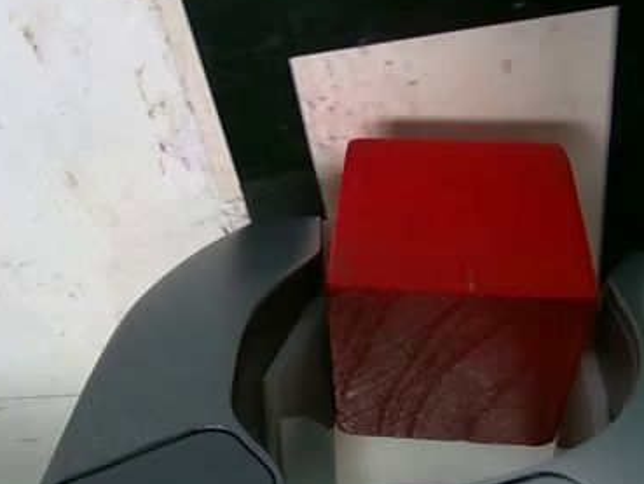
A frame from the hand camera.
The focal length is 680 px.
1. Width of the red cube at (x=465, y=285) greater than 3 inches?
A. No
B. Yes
A.
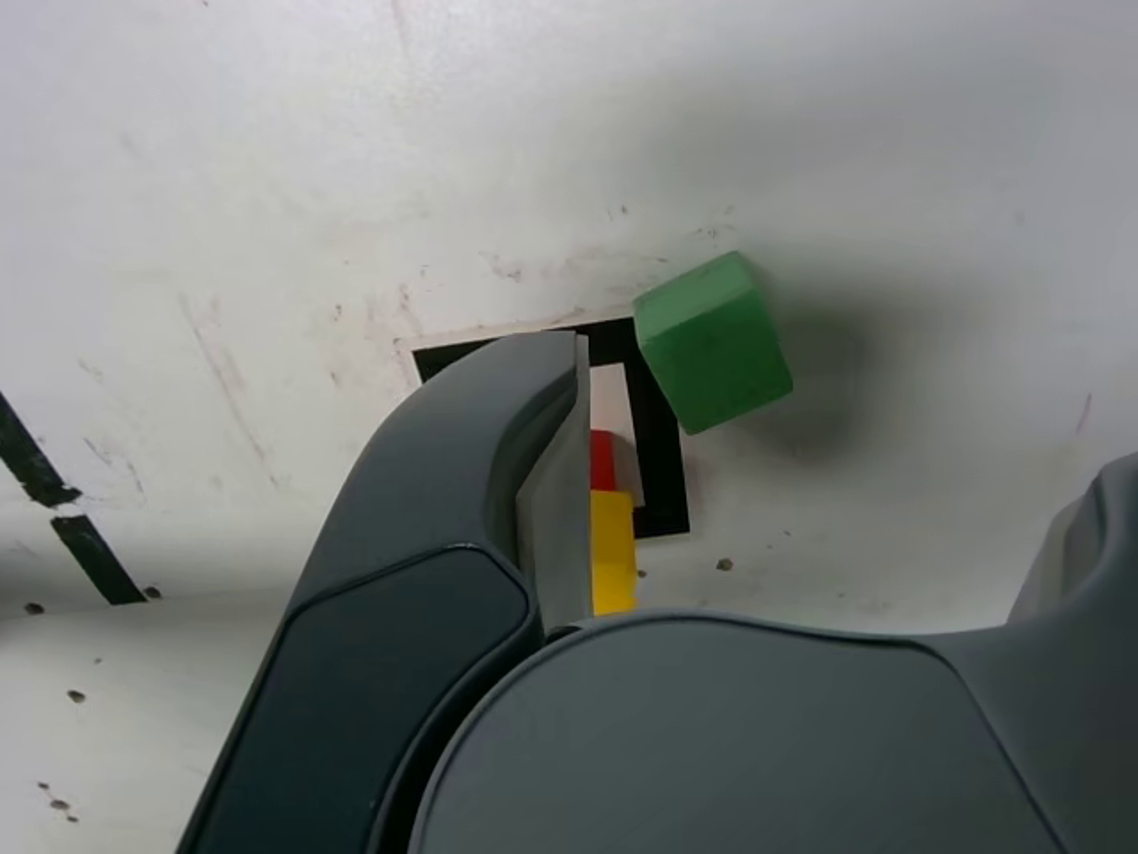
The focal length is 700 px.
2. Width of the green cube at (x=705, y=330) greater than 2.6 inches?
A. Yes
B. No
B.
